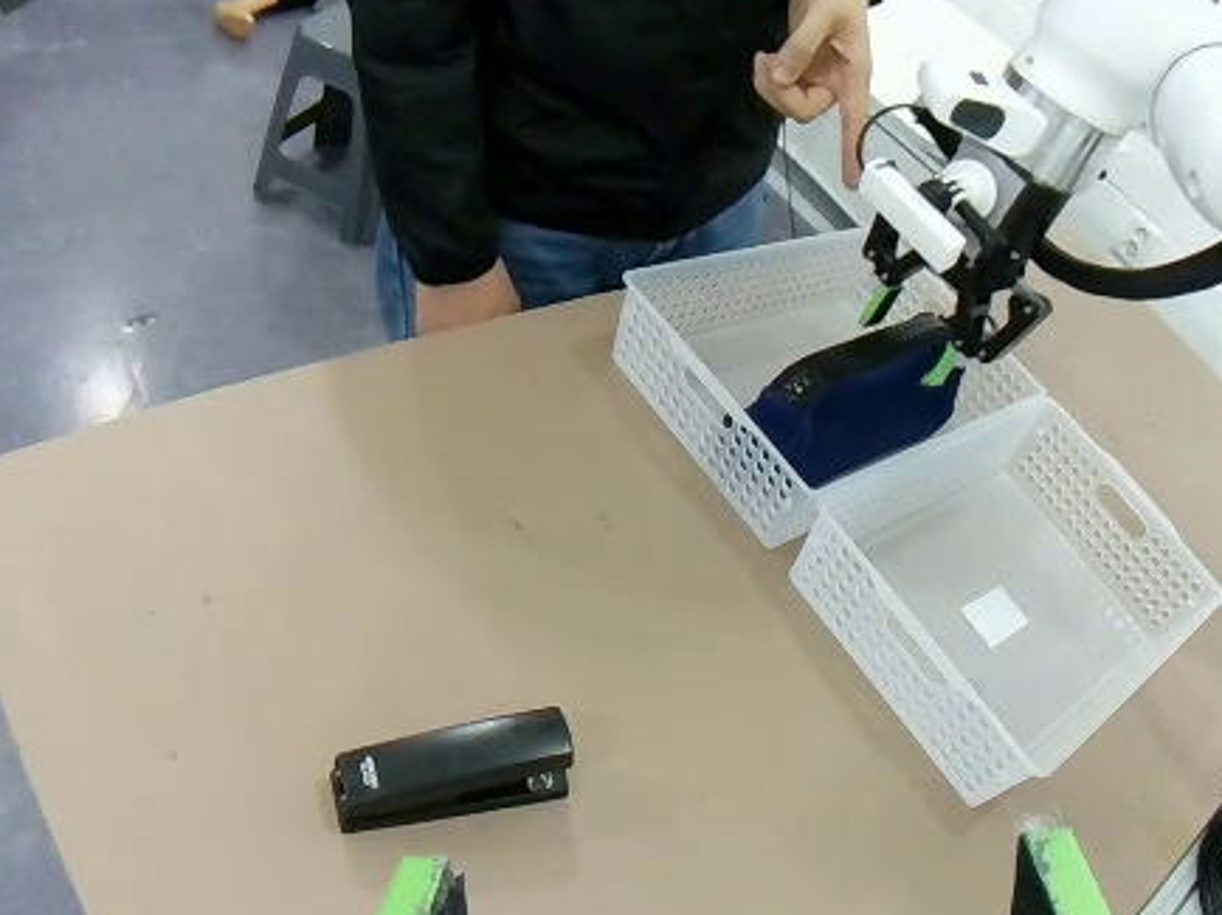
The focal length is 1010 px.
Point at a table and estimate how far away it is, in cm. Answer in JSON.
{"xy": [195, 578], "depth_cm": 51.2}
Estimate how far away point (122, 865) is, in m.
0.416
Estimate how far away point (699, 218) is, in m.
0.830
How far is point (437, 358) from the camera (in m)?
0.663
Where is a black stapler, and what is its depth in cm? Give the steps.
Pixel: (451, 767)
Edge pixels: (334, 790), (573, 750)
Apparent size = sqrt((573 - 334)^2 + (790 - 750)^2) = 242 px
True size: about 11.6 cm
Distance from the camera = focal length * true size / apparent size = 1010 * 11.6 / 242 = 48.4 cm
